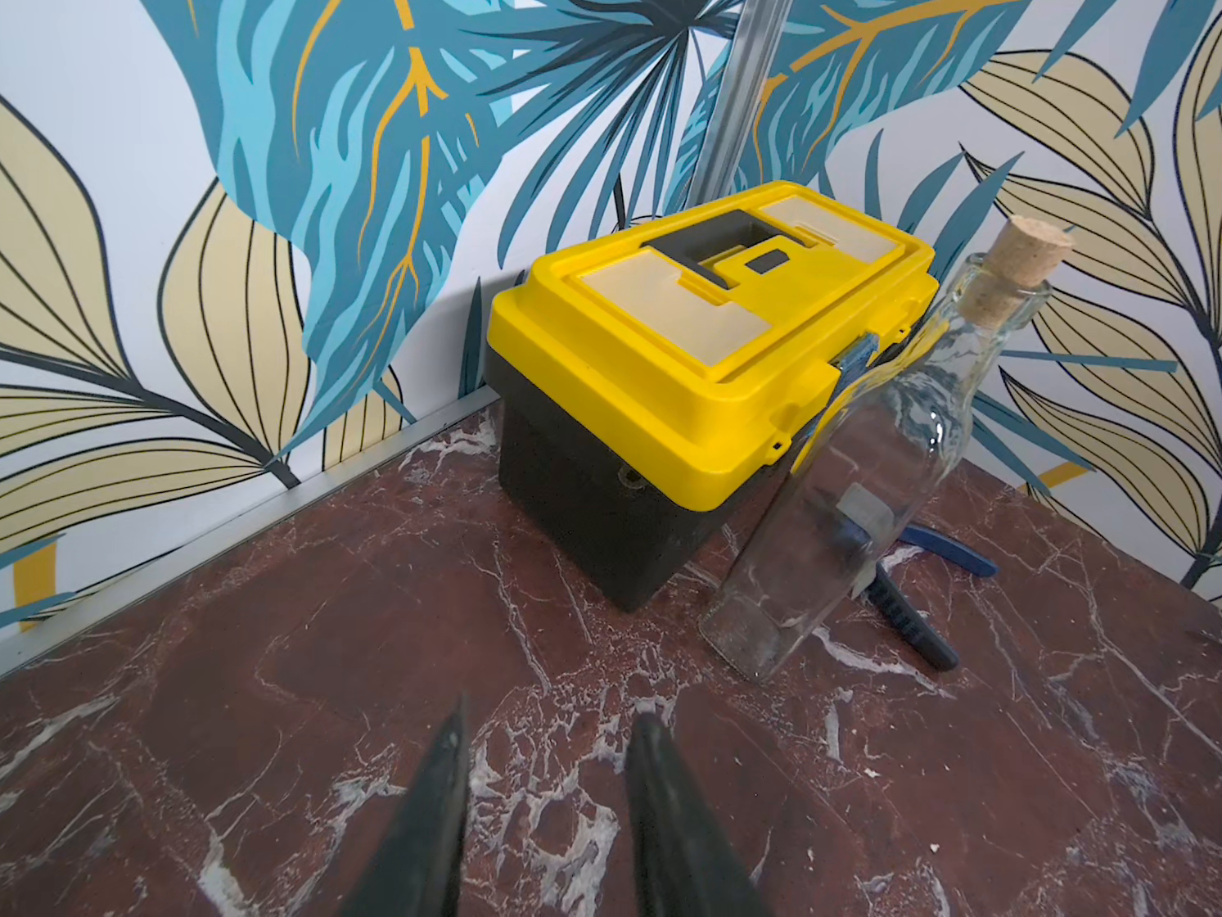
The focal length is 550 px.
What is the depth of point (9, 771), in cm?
26.6
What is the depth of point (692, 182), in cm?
66.5
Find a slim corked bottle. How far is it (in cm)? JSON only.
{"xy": [881, 454], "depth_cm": 24.7}
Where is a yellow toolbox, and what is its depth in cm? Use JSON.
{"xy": [668, 338], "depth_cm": 29.1}
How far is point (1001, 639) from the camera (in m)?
0.412
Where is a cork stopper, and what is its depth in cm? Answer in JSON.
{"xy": [1028, 250], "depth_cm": 19.8}
